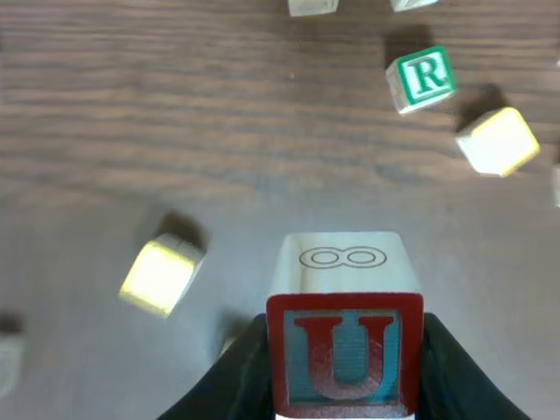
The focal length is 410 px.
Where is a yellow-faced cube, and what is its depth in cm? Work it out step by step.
Position in the image: (498, 143)
Edges: (482, 118), (515, 168)
Size in pixels = √((515 − 482)² + (168 − 118)²) = 60 px
True size ≈ 3.6 cm
Distance = focal length × true size ÷ size in pixels = 410 × 3.6 ÷ 60 = 24.6 cm
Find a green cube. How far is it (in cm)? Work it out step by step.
Position in the image: (419, 72)
Edges: (391, 89), (451, 69)
Size in pixels = √((451 − 391)² + (89 − 69)²) = 63 px
True size ≈ 3.6 cm
Distance = focal length × true size ÷ size in pixels = 410 × 3.6 ÷ 63 = 23.4 cm
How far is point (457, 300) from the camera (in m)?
0.277
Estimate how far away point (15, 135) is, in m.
0.246
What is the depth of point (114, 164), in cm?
25.2
